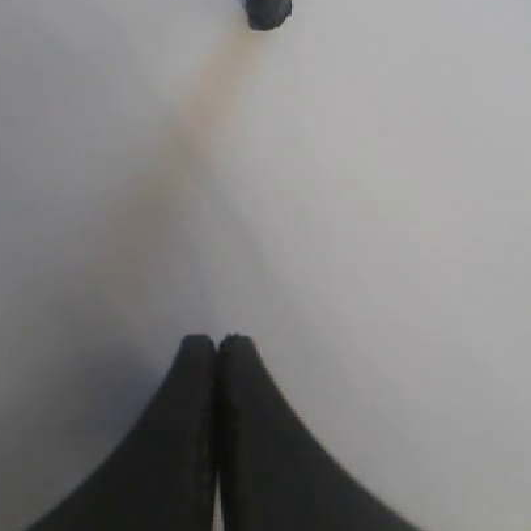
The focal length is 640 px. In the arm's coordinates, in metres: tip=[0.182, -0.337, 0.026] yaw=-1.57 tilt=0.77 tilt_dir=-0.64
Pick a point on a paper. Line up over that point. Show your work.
Paper: pixel (55, 191)
Where the gripper would land: (168, 381)
Offset right in the picture ≈ -0.026 m
Offset up in the picture ≈ 0.039 m
Picture right, in the arm's axes = (cos(yaw), sin(yaw)) = (cos(-1.57), sin(-1.57)) = (0.001, -1.000)
Picture up, in the arm's axes = (-sin(yaw), cos(yaw)) = (1.000, 0.001)
Move = offset right * picture right + offset up * picture up = -0.026 * (0.001, -1.000) + 0.039 * (1.000, 0.001) = (0.039, 0.026) m
Goal = tip + move = (0.182, -0.337) + (0.039, 0.026) = (0.221, -0.311) m
Length of the move = sqrt(0.039^2 + 0.026^2) = 0.047 m
Lined up before moving (within 0.02 m)? 0.047 >= 0.02, so no
